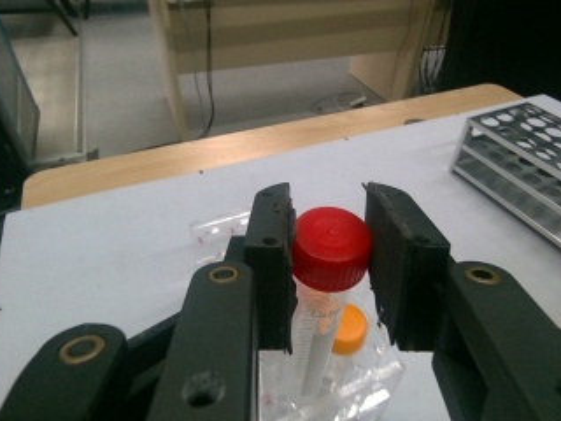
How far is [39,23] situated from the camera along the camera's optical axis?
306.8 cm

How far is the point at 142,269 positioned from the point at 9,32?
3.458 meters

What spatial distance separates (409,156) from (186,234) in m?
0.293

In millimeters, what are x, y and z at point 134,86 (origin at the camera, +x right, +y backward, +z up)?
(-848, -2219, 717)

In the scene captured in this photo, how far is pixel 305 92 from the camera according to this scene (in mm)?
2159

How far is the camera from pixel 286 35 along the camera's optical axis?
152.5 cm

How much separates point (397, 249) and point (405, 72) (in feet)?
6.272

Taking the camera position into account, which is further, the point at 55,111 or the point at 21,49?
the point at 21,49

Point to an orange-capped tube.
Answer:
(349, 330)

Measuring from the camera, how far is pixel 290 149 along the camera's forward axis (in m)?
0.525

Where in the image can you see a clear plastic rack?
(211,230)

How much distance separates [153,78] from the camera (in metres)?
2.306

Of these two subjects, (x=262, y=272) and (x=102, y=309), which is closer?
(x=262, y=272)

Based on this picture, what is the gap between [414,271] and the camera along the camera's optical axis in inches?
3.10

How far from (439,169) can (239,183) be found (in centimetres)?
24.5

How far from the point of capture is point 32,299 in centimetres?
31.6

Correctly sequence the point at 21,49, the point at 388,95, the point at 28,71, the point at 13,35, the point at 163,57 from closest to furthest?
1. the point at 163,57
2. the point at 388,95
3. the point at 28,71
4. the point at 21,49
5. the point at 13,35

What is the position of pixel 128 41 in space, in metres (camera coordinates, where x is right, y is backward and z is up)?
(-1.108, -2.794, 1.237)

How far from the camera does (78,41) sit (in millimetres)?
2789
